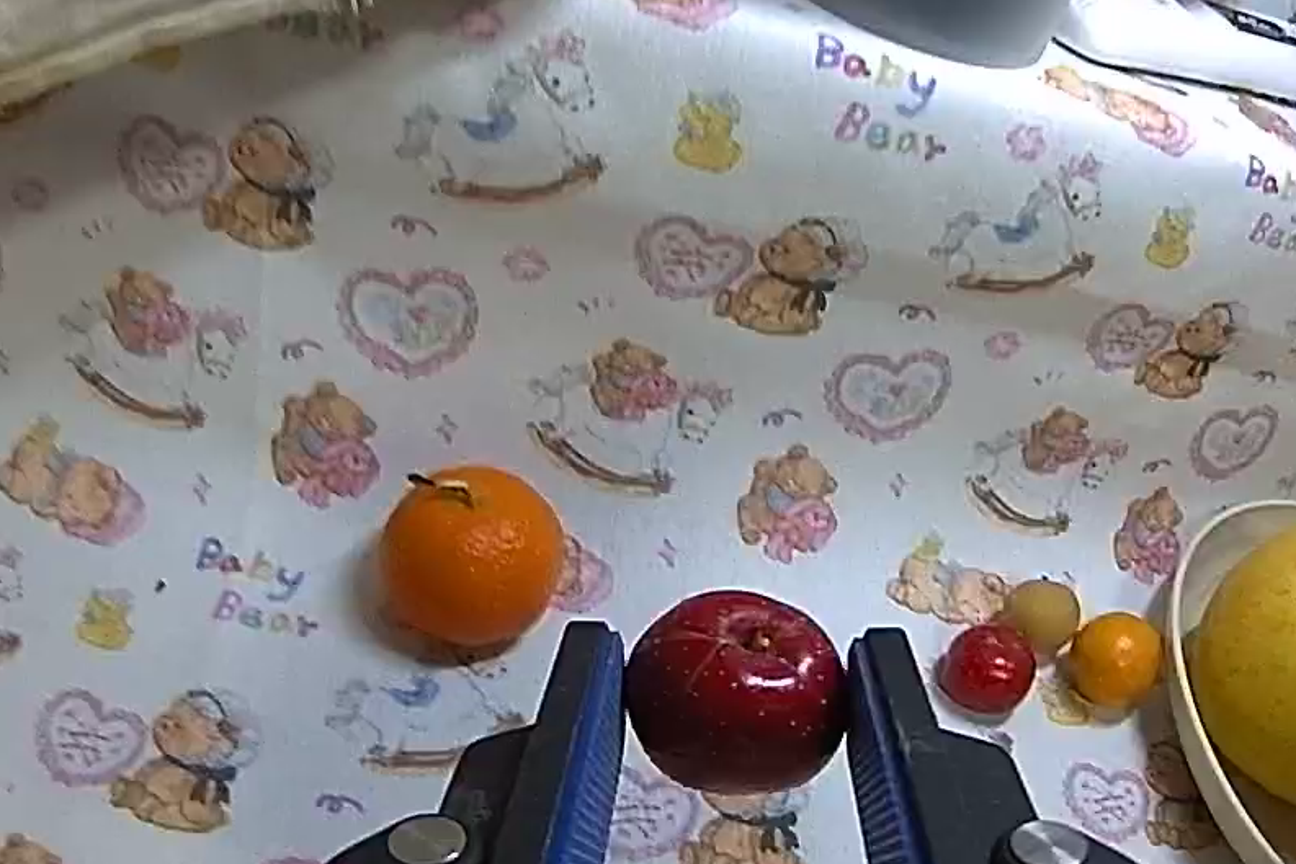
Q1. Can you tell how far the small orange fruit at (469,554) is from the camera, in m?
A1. 0.226 meters from the camera.

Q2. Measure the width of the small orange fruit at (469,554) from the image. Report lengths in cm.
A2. 4.3 centimeters wide.

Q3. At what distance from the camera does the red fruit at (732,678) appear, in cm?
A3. Roughly 11.3 centimeters.

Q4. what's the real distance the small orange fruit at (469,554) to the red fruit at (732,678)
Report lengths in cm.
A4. roughly 12.9 centimeters

